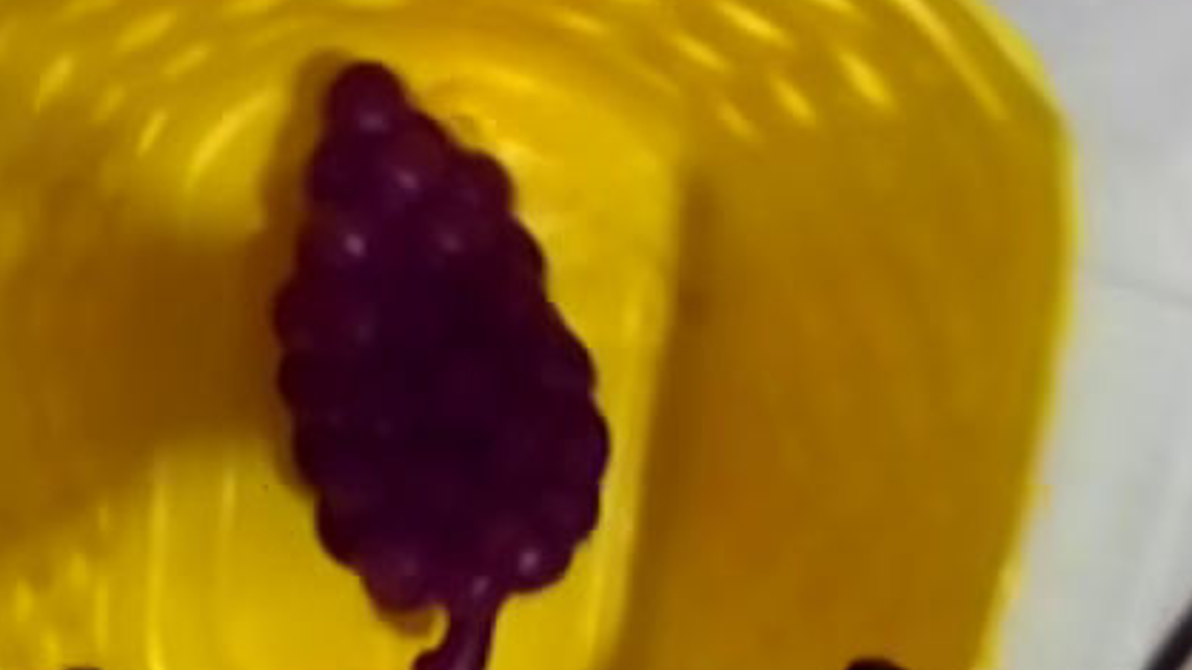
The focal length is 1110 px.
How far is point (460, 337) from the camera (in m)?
0.240
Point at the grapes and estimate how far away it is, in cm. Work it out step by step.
Location: (434, 409)
Edge pixels: (292, 437), (560, 315)
Size in the image = sqrt((560 - 292)**2 + (437 - 315)**2) = 294 px
True size ~ 6.7 cm
Distance = focal length * true size / size in the image = 1110 * 6.7 / 294 = 25.3 cm
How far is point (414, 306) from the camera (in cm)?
23.9
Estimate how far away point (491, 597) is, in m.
0.252
